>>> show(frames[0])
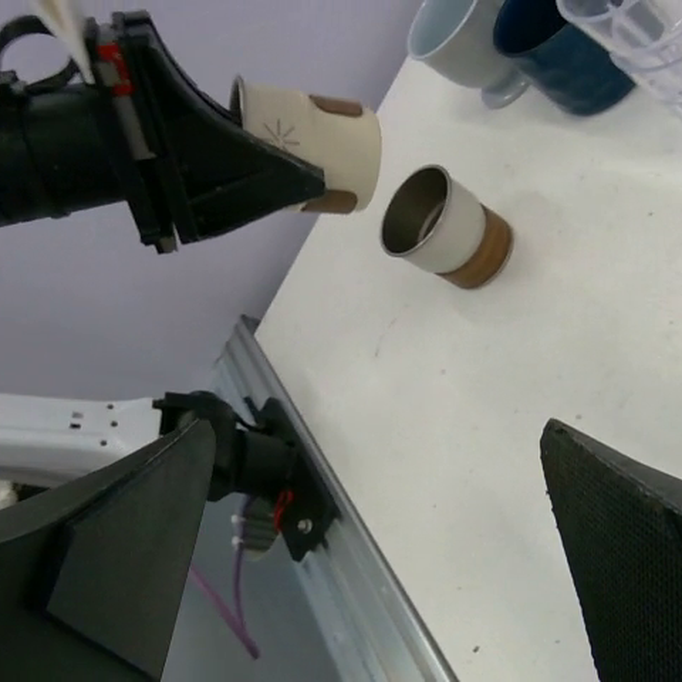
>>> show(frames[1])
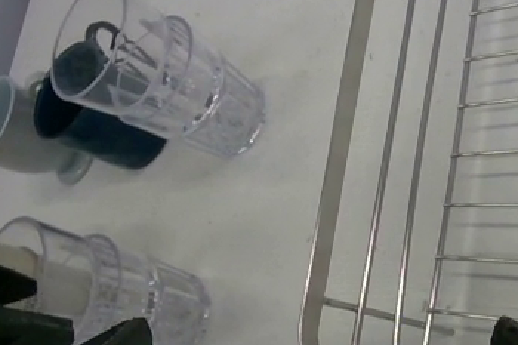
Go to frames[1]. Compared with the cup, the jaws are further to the right in the image.
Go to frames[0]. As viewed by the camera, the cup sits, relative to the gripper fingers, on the right.
